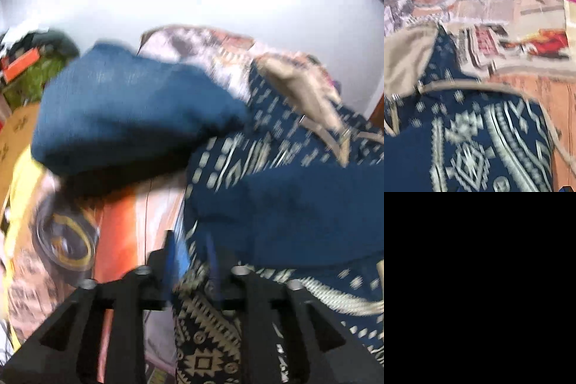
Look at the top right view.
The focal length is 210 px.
farther one between the surface at (x=420, y=29) and the surface at (x=477, y=174) ... The surface at (x=420, y=29)
farther one between the surface at (x=520, y=179) and the surface at (x=497, y=13) ... The surface at (x=497, y=13)
distance camera to the surface at (x=487, y=174) ... 14.9 cm
the surface at (x=443, y=150) z distance from camera ... 18.5 cm
the surface at (x=461, y=32) camera distance ... 47.5 cm
d(the surface at (x=461, y=32), the surface at (x=497, y=13)) ... 15.5 cm
est. distance the surface at (x=520, y=179) to the surface at (x=420, y=29) ... 36.0 cm
